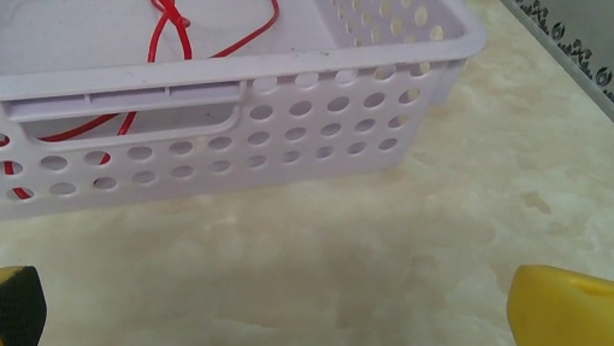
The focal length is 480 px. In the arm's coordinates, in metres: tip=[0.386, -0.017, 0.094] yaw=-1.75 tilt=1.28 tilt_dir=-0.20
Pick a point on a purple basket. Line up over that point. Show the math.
Purple basket: pixel (192, 75)
Going straight down, the gripper lands: below the picture
Error right in the picture ≈ -0.025 m
Error up in the picture ≈ 0.066 m
Picture right, in the arm's axes = (cos(yaw), sin(yaw)) = (cos(-1.75), sin(-1.75)) = (-0.178, -0.984)
Picture up, in the arm's axes = (-sin(yaw), cos(yaw)) = (0.984, -0.178)
Move = error right × picture right + error up × picture up = -0.025 × (-0.178, -0.984) + 0.066 × (0.984, -0.178) = (0.069, 0.013) m
Target = tip + move = (0.386, -0.017) + (0.069, 0.013) = (0.455, -0.004) m
Length of the move = √(0.069² + 0.013²) = 0.070 m
Lined up to begin with (within 0.02 m)? 0.070 ≥ 0.02, so no
